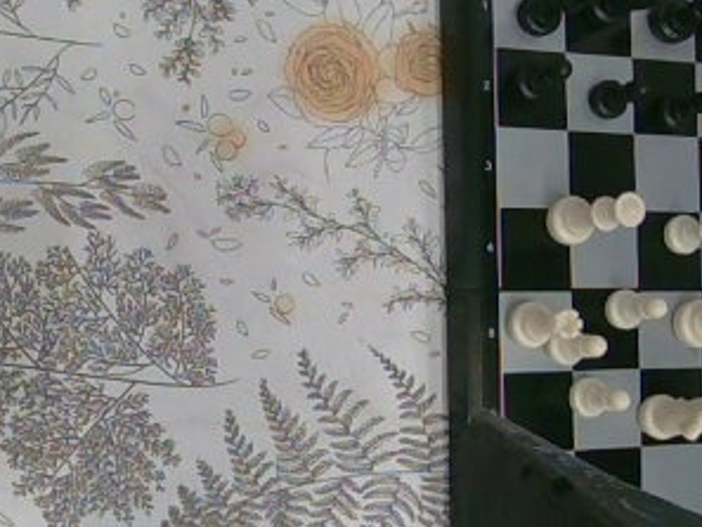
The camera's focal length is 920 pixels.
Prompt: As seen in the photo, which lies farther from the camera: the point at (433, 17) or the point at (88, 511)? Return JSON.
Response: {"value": "point at (433, 17)"}

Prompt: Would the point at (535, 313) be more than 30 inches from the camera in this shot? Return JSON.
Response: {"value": false}

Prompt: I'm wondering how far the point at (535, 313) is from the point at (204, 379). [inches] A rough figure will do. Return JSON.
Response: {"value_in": 5}

